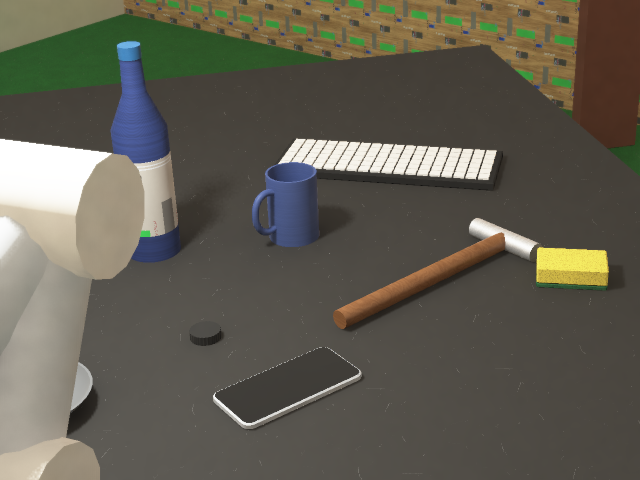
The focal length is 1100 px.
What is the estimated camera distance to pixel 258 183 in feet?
5.741

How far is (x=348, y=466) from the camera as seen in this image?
1.116 metres

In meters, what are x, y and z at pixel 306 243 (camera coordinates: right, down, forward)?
(-0.019, 0.005, 1.552)

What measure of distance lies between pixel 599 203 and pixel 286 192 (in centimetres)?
47.9

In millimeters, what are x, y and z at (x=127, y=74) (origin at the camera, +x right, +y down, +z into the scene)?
(-250, -215, 1426)

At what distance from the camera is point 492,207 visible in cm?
163.7

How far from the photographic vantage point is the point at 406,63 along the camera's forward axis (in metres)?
2.254

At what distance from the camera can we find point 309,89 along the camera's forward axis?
2137 mm

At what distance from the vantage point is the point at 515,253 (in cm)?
149.1

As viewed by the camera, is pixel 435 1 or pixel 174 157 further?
pixel 435 1

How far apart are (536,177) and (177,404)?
0.763 meters

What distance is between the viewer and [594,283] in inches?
55.26

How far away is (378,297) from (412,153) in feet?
1.569

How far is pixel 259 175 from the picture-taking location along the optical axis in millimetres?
1778

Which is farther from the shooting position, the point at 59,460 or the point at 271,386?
the point at 271,386

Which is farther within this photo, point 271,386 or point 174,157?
point 174,157

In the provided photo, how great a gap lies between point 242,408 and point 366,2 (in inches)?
135.18
